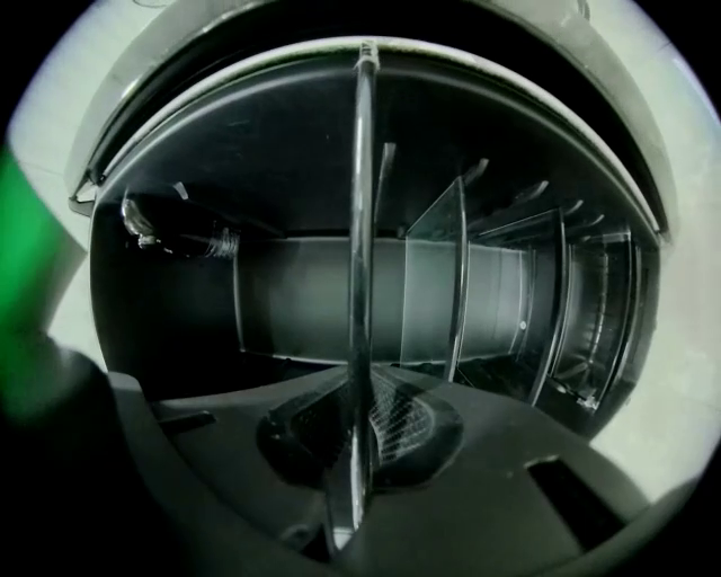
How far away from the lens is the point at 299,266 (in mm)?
363

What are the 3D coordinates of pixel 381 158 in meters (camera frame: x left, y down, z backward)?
(-0.014, -0.100, -0.117)

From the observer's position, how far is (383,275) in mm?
361

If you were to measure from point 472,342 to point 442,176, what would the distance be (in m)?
0.40

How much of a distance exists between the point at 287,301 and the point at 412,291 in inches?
11.10

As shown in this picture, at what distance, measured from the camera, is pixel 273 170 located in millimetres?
127

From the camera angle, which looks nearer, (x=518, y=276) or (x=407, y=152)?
(x=407, y=152)

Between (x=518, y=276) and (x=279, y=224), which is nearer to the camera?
(x=279, y=224)

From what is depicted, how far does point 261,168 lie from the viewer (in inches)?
4.76

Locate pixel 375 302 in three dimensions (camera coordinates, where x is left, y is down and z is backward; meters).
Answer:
(-0.026, 0.040, -0.366)

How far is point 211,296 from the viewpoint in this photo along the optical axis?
288 millimetres

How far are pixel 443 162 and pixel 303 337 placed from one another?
399 mm

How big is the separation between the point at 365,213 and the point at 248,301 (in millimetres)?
415

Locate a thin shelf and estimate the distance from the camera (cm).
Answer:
(361, 225), 7.8 cm

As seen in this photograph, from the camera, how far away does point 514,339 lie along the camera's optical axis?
374mm

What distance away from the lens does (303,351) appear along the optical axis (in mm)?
377

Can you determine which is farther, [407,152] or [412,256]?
[412,256]

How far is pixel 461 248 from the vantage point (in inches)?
5.17
